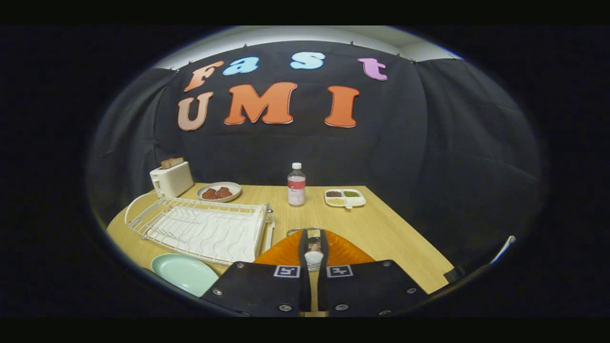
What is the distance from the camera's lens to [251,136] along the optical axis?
2.224ft

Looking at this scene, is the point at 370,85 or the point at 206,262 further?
the point at 370,85

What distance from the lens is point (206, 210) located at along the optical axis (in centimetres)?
43.6

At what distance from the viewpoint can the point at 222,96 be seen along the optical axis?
60.5 cm

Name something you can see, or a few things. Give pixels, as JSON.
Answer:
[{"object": "white wire dish rack", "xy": [205, 226]}, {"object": "white spoon handle", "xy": [313, 257]}, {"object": "orange woven basket", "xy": [286, 252]}]

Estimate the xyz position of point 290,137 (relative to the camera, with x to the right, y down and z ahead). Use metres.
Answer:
(-0.084, -0.208, 0.688)

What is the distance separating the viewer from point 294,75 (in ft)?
1.94

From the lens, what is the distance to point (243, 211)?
46.7 cm

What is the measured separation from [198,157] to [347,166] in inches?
31.61

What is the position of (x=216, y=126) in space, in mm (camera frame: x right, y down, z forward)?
(-476, -303, 652)

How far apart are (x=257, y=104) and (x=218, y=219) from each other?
59.1 cm

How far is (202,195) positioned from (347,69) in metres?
0.94

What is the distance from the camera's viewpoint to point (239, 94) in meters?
0.61

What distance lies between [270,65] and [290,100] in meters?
0.27

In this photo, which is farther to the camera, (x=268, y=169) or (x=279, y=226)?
(x=268, y=169)

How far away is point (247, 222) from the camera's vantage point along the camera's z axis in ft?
1.35

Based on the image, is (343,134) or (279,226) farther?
(343,134)

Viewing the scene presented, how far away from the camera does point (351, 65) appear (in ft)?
1.90
